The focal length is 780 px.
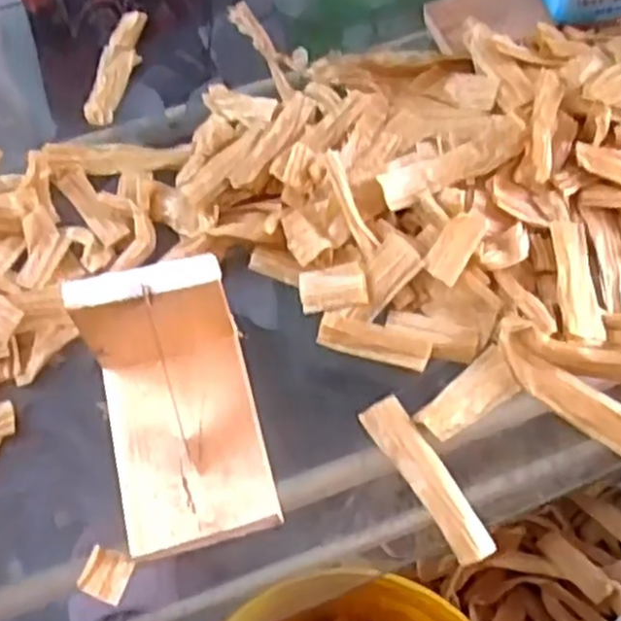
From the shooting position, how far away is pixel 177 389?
416 mm

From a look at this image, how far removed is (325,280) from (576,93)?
0.634 feet

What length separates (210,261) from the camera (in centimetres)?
38.1

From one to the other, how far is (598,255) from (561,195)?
0.042 meters

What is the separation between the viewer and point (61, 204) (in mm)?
501

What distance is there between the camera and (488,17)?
543 mm

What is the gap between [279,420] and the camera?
843 millimetres

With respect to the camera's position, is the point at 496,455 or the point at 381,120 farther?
the point at 496,455

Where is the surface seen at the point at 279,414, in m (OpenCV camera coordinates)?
(-0.034, 0.112, 0.842)

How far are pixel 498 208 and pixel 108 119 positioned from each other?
0.898ft

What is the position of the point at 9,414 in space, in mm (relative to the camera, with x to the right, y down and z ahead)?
(-168, 58, 429)

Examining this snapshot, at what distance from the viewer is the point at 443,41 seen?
21.59 inches

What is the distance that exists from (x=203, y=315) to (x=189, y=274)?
0.104 feet

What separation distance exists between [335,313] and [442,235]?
7.5cm

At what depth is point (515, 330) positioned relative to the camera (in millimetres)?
427

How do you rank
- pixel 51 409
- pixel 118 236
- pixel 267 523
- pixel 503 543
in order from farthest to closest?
pixel 503 543 → pixel 118 236 → pixel 51 409 → pixel 267 523

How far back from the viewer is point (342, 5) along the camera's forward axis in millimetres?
765

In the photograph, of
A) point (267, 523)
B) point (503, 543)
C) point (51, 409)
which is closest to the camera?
point (267, 523)

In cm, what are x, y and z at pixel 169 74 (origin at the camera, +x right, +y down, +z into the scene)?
(-17.6, -29.4, 95.6)

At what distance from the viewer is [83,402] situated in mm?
429

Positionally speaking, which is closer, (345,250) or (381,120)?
(345,250)

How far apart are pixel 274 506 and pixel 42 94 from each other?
1.672 ft
